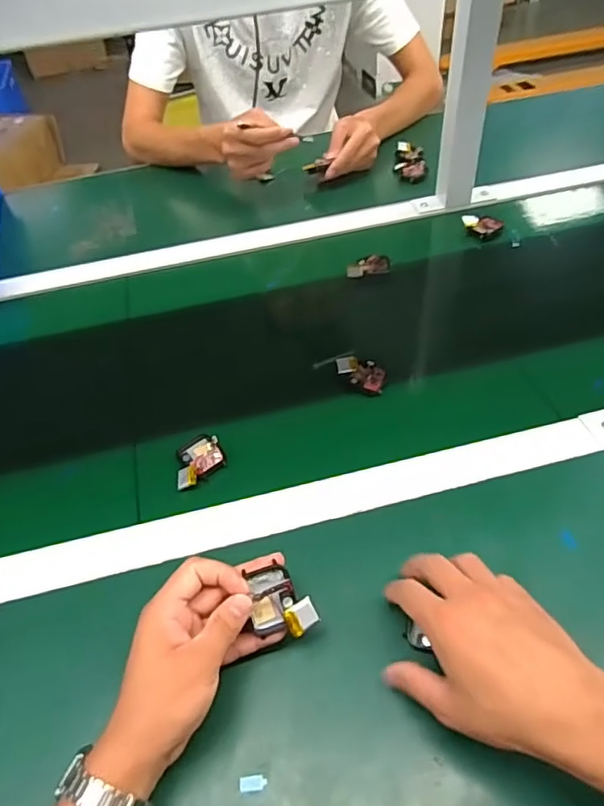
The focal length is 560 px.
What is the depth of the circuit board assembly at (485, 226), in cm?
76.2
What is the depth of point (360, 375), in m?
0.588
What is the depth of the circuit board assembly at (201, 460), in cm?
53.1
